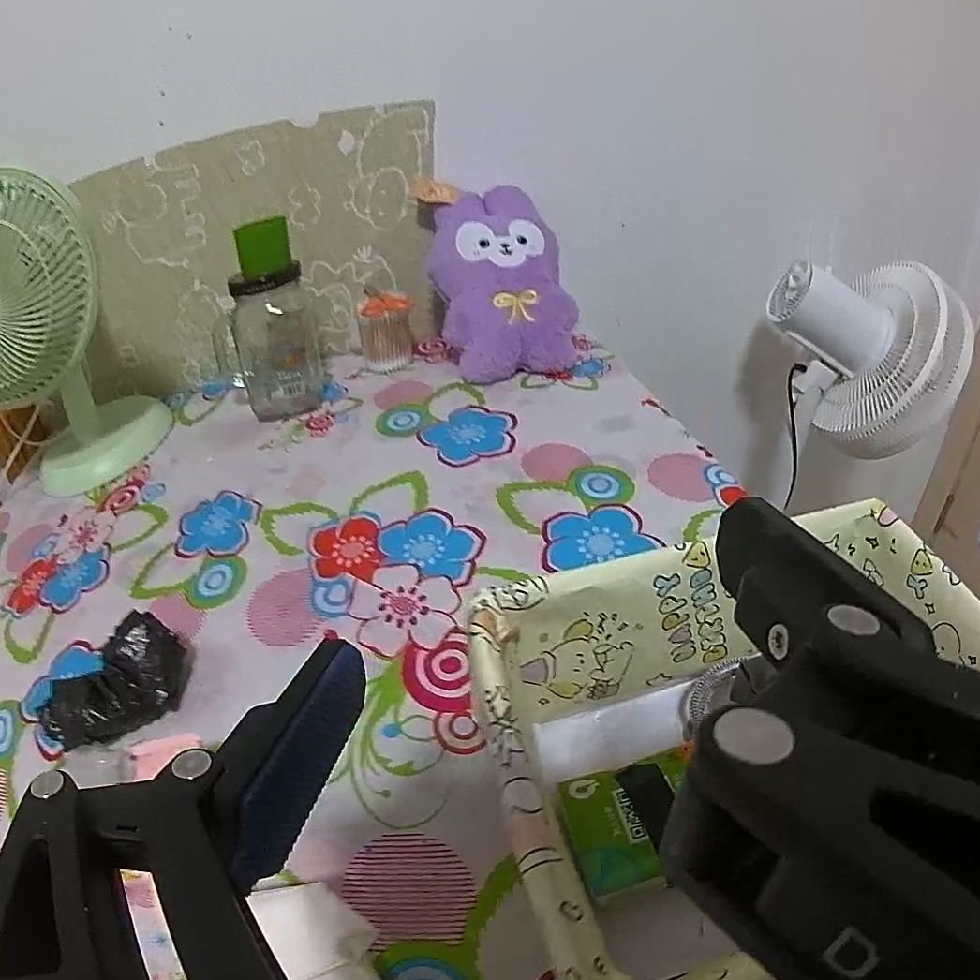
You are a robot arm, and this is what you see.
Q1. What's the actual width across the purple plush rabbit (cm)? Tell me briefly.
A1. The true width of the purple plush rabbit is 11.6cm.

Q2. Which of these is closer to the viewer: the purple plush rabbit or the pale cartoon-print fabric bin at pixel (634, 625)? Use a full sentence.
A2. Checking the purple plush rabbit against the pale cartoon-print fabric bin at pixel (634, 625), the one with less depth is the pale cartoon-print fabric bin.

